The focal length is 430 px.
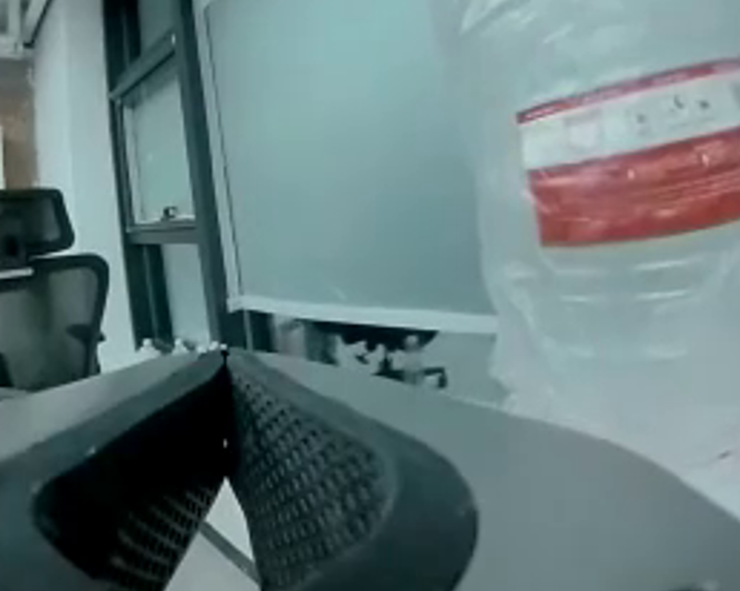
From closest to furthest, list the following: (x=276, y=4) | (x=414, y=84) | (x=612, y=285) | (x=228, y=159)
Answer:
1. (x=612, y=285)
2. (x=414, y=84)
3. (x=276, y=4)
4. (x=228, y=159)

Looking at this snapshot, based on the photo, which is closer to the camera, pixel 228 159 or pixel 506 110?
pixel 506 110

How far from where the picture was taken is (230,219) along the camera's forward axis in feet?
5.06

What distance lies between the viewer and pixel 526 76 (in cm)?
28.4

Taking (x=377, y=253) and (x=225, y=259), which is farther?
(x=225, y=259)

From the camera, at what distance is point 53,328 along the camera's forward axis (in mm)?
913

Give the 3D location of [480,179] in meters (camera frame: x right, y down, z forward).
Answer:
(0.094, -0.091, 0.360)

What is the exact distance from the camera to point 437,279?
1.09m

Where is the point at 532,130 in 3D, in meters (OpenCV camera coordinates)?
(0.119, -0.108, 0.298)

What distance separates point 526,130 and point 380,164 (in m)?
0.81

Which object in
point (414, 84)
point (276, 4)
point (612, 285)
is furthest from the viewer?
point (276, 4)

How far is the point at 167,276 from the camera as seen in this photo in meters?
2.19

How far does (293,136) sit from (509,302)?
1042 mm

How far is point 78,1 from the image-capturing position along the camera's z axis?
64.61 inches

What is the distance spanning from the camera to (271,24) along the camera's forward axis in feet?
3.77

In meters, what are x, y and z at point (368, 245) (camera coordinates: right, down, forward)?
(-0.002, -0.131, 1.184)

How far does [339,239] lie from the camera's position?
1242mm

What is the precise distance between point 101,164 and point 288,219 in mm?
1366

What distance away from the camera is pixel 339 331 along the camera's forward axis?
144.4 cm

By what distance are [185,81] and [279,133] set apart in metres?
0.51

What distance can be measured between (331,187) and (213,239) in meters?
0.59

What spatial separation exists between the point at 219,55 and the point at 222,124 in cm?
26.6

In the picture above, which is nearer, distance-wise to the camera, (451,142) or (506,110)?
(506,110)
